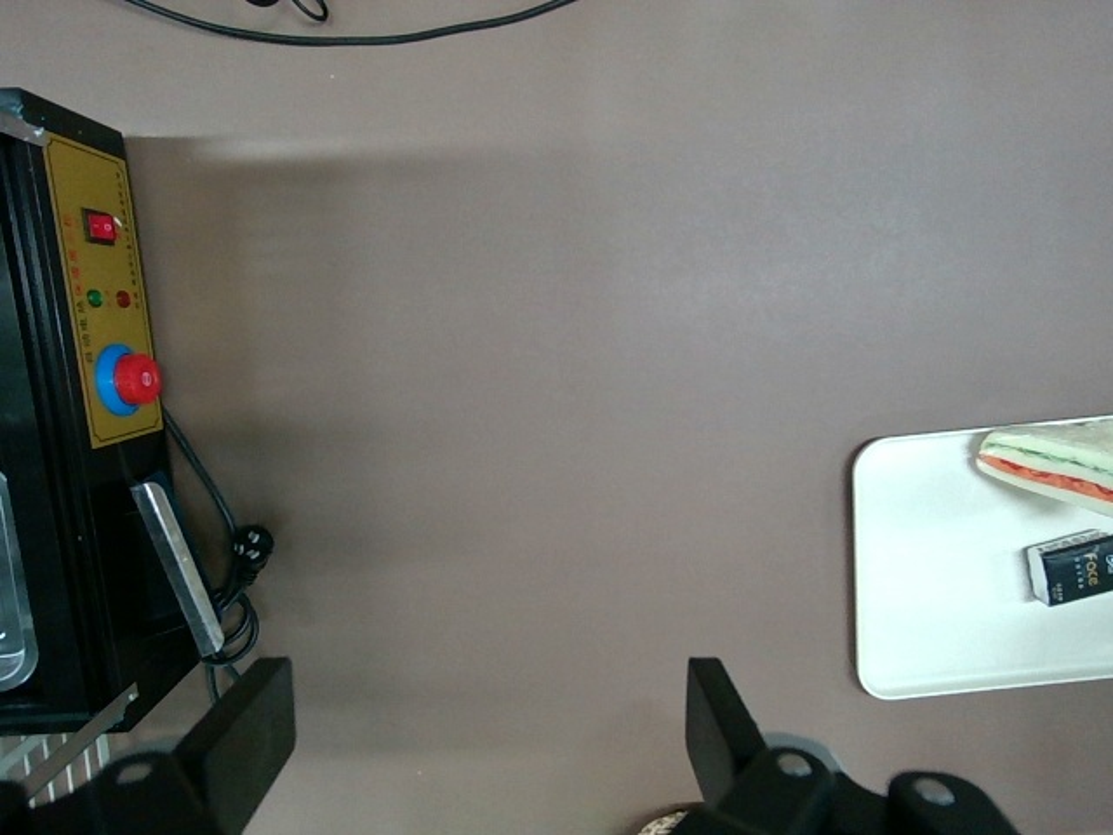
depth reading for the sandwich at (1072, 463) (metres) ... 0.539
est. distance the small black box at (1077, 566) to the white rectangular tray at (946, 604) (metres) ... 0.112
